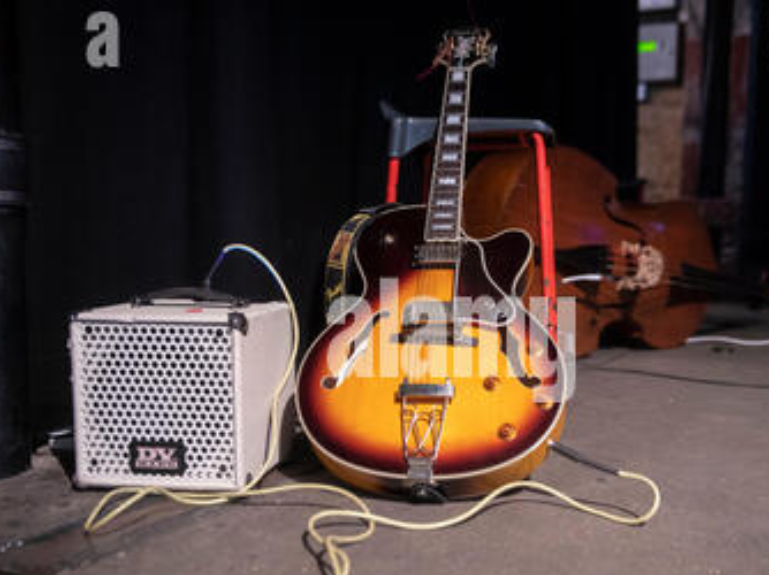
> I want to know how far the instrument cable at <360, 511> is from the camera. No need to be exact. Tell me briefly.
The distance between the lens and the instrument cable at <360, 511> is 6 ft.
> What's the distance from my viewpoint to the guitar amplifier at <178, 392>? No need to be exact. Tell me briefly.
The z-distance from the camera to the guitar amplifier at <178, 392> is 6 ft.
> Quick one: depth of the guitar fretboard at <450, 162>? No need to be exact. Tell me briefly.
The guitar fretboard at <450, 162> is at a depth of 7 ft.
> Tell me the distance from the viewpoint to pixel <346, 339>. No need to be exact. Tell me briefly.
From the viewpoint of this photo, pixel <346, 339> is 6 ft away.
